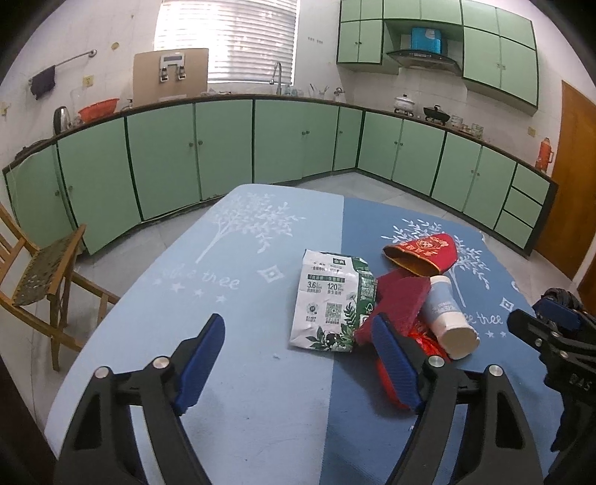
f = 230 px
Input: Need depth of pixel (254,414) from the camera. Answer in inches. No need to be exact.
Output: Roughly 5 in.
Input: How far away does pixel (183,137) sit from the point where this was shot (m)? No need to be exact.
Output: About 1.12 m from the camera.
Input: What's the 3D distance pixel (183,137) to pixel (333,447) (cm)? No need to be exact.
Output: 149 cm
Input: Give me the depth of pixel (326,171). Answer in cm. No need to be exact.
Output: Around 213 cm.
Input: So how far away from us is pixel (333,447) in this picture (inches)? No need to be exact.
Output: 4 in.
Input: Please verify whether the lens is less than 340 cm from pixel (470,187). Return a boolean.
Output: true
